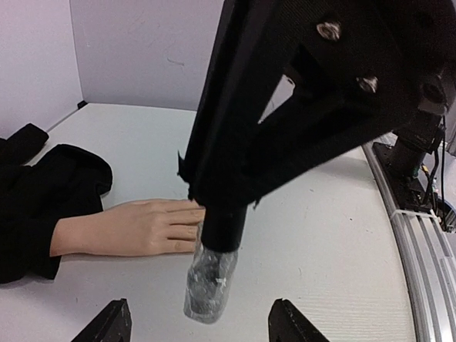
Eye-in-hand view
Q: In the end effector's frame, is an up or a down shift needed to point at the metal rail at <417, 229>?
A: down
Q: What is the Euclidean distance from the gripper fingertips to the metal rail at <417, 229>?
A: ~0.368 metres
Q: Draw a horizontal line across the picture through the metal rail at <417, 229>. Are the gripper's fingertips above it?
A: no
